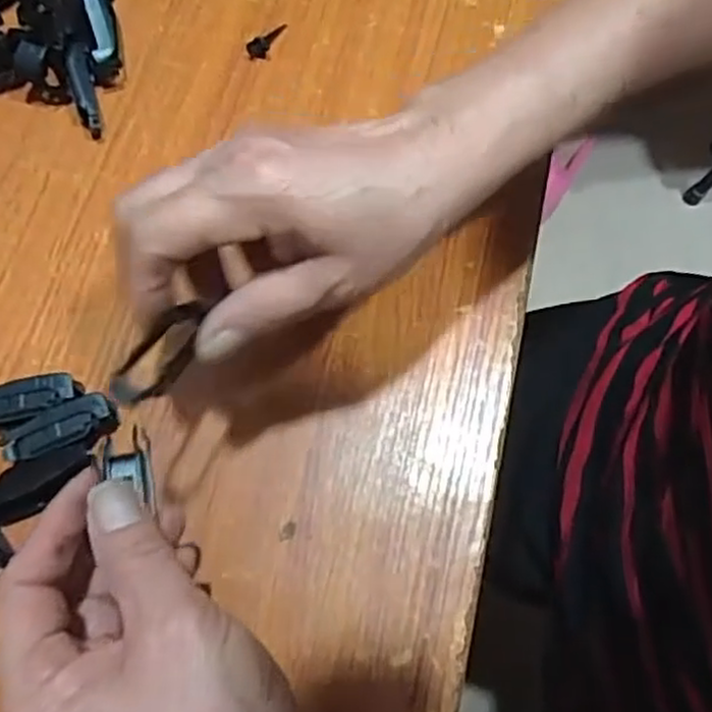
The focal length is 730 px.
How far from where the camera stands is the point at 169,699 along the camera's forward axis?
221 millimetres

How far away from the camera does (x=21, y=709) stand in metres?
0.228

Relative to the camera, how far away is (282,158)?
248 mm

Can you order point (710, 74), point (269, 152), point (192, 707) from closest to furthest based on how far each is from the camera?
point (192, 707), point (269, 152), point (710, 74)

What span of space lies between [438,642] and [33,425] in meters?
0.202

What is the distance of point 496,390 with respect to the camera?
346mm

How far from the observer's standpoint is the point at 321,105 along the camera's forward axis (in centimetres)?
40.9

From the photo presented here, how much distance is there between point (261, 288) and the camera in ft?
0.893

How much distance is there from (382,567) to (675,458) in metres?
0.139

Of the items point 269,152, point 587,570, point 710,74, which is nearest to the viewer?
point 269,152

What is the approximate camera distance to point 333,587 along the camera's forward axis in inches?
12.63

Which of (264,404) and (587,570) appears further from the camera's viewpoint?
(587,570)

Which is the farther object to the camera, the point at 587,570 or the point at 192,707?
the point at 587,570

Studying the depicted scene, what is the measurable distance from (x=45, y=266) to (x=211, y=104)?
0.127 m

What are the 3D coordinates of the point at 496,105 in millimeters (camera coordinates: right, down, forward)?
(54, -96, 271)

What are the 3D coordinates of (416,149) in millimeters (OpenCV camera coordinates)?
(23, -77, 267)

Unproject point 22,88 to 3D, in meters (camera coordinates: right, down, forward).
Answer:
(-0.189, -0.153, 0.418)

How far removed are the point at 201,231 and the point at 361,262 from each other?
0.187 ft

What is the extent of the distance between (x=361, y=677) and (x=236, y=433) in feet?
0.391

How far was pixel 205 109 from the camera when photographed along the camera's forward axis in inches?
16.16

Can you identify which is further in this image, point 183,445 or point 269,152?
point 183,445

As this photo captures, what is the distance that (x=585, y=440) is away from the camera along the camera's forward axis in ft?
1.352

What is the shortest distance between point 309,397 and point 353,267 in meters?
0.105
